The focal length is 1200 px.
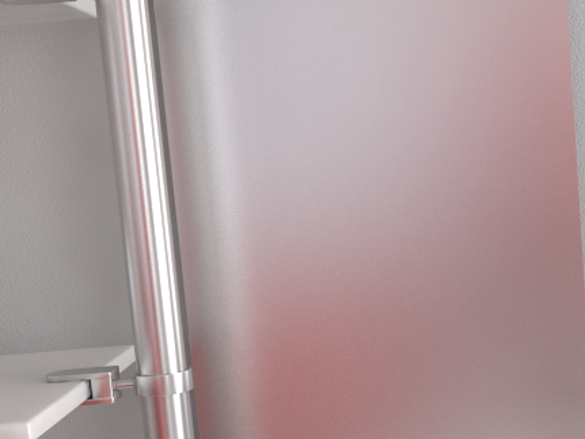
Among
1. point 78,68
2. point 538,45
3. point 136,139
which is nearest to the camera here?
point 136,139

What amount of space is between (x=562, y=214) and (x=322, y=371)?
0.43 meters

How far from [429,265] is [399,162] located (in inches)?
6.3

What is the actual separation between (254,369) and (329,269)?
19 cm

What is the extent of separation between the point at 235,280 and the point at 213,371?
0.14 m

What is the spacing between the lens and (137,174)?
1544 millimetres

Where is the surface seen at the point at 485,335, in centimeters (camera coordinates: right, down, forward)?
(29, 17, 179)

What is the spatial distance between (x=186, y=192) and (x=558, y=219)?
55 centimetres

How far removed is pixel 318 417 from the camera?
71.6 inches

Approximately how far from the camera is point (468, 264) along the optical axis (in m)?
1.79

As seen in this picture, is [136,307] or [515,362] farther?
[515,362]

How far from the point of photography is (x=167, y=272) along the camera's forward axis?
1559 millimetres

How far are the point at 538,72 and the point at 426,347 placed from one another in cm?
44

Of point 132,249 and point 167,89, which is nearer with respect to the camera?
point 132,249

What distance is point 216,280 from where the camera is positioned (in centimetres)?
182

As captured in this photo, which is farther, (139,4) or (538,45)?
(538,45)

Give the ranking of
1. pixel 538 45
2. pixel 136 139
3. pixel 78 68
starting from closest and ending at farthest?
pixel 136 139, pixel 538 45, pixel 78 68

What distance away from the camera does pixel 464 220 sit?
1784 millimetres

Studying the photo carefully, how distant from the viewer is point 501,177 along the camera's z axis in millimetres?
1775

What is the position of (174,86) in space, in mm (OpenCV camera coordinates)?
(-169, -192, 1810)

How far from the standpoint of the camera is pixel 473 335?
1.79 meters

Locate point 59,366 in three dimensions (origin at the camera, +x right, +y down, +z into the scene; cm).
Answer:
(-32, 20, 171)

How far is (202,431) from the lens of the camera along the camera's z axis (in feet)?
6.02
